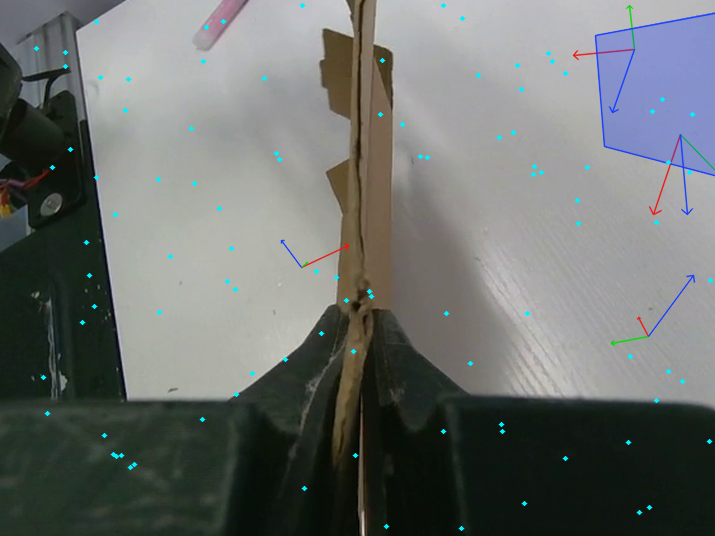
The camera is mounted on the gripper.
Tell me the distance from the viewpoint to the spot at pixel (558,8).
About 435 millimeters

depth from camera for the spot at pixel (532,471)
About 31 millimeters

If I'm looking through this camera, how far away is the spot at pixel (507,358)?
About 327 millimeters

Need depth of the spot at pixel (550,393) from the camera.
About 310 millimeters

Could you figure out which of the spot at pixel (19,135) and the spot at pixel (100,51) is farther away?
The spot at pixel (100,51)

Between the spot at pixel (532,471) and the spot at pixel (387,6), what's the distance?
About 555 millimeters

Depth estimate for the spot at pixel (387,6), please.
About 508 millimeters

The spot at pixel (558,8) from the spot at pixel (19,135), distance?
About 551 millimeters

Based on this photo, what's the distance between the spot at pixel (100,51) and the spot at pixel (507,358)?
About 647 millimeters

